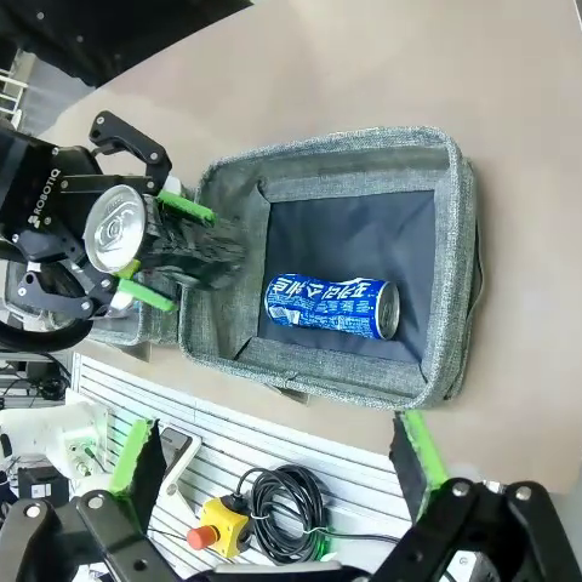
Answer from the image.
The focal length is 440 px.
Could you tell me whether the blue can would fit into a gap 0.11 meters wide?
Yes
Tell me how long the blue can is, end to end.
About 0.135 meters
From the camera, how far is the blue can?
About 0.373 meters
